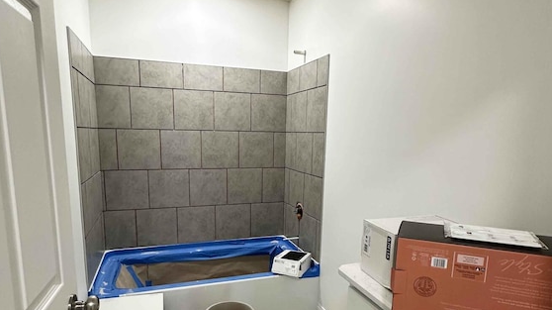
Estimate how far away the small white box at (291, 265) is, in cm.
250.6
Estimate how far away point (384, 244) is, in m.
1.10
